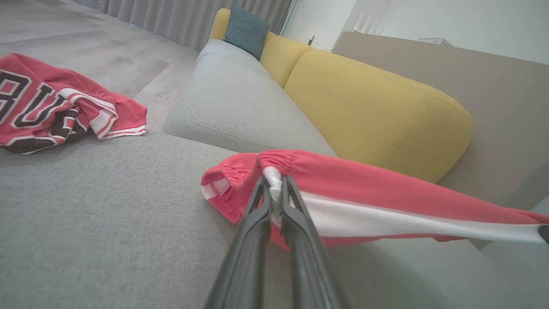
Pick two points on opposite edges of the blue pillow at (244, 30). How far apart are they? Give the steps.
Real size: about 44.4 cm
Edge pixels: (228, 21), (264, 41)
Apparent size = sqrt((264 - 228)^2 + (41 - 21)^2) = 41 px
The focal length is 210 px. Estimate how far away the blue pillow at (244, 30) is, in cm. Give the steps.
Depth = focal length * real size / apparent size = 210 * 44.4 / 41 = 227.4 cm
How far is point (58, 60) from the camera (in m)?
1.124
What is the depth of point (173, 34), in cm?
297.5
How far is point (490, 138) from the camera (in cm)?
64.6
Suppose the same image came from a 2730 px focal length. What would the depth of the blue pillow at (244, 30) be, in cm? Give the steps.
Depth = focal length * real size / apparent size = 2730 * 44.4 / 41 = 2956.4 cm
